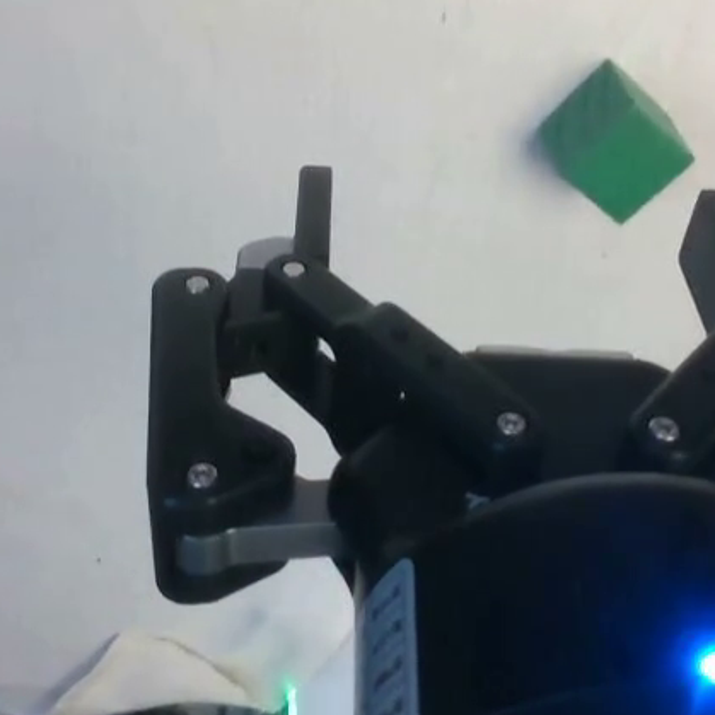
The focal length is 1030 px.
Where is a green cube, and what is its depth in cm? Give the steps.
Pixel: (616, 142)
Edge pixels: (566, 97), (661, 192)
Size in pixels = √((661 - 566)² + (192 - 97)²) = 134 px
Real size ≈ 7.0 cm
Depth = focal length · real size / size in pixels = 1030 · 7.0 / 134 = 53.8 cm
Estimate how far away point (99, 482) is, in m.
0.69
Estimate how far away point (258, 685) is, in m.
0.86
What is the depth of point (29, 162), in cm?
53.7
